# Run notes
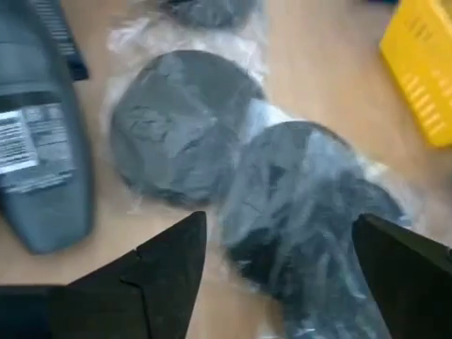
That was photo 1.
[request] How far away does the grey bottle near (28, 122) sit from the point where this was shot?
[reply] around 12.6 cm
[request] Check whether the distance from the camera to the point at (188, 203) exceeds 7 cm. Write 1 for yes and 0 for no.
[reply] 1
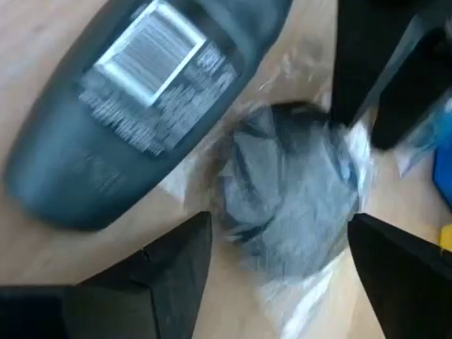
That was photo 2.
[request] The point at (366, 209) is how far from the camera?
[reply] around 17.7 cm
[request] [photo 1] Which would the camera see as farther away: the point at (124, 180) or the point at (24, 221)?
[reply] the point at (124, 180)
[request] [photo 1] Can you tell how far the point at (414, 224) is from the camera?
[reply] around 18.0 cm
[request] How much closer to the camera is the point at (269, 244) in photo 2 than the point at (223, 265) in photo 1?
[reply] 4.3 cm
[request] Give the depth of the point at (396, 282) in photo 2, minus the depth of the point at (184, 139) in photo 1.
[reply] -8.9 cm
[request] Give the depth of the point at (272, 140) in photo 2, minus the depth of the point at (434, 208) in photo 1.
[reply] -7.4 cm
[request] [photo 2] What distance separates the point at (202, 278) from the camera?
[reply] around 9.4 cm
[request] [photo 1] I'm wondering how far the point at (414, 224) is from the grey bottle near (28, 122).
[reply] around 20.9 cm
